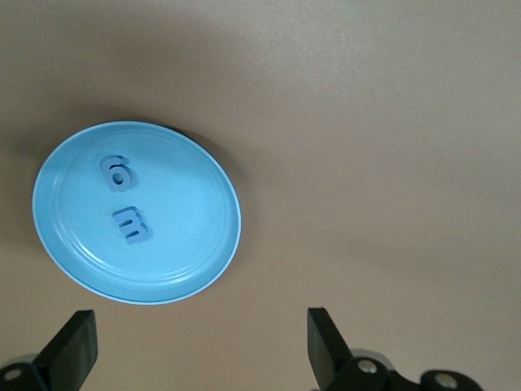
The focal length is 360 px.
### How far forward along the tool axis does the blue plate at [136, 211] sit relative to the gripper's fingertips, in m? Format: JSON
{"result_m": 0.192}

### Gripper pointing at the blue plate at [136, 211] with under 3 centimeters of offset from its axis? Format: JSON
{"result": false}

